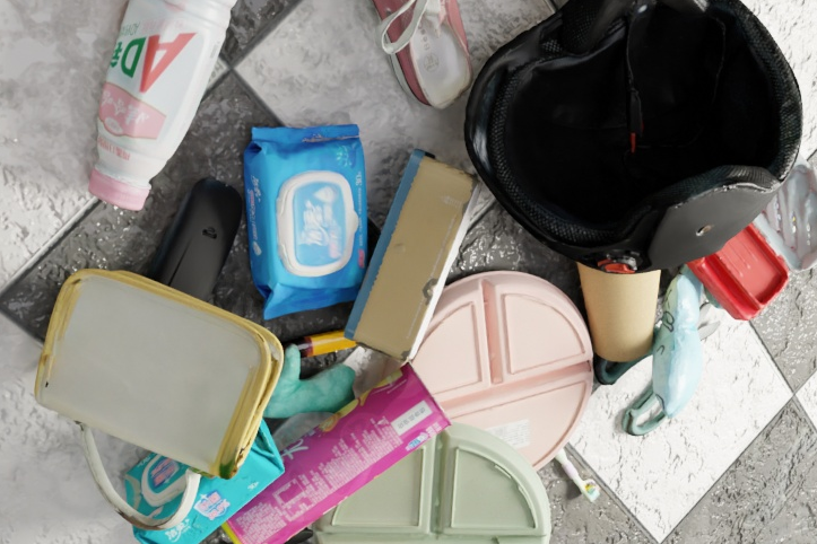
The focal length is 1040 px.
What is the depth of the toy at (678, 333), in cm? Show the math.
Edge pixels: (682, 269), (675, 415)
Physical span ≈ 14.9 cm
Span in pixels = √((682 - 675)² + (415 - 269)²) = 146 px
Distance = focal length × physical span / span in pixels = 1040 × 14.9 / 146 = 106.1 cm
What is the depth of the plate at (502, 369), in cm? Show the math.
Edge pixels: (433, 315), (588, 400)
Physical span ≈ 17.2 cm
Span in pixels = √((588 - 433)² + (400 - 315)²) = 177 px
Distance = focal length × physical span / span in pixels = 1040 × 17.2 / 177 = 101.1 cm
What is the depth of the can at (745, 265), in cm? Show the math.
Edge pixels: (708, 255), (757, 315)
Physical span ≈ 8.2 cm
Span in pixels = √((757 - 708)² + (315 - 255)²) = 77 px
Distance = focal length × physical span / span in pixels = 1040 × 8.2 / 77 = 110.8 cm
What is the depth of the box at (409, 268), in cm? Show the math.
Edge pixels: (448, 165), (378, 351)
Physical span ≈ 16.8 cm
Span in pixels = √((448 - 378)² + (351 - 165)²) = 199 px
Distance = focal length × physical span / span in pixels = 1040 × 16.8 / 199 = 87.8 cm
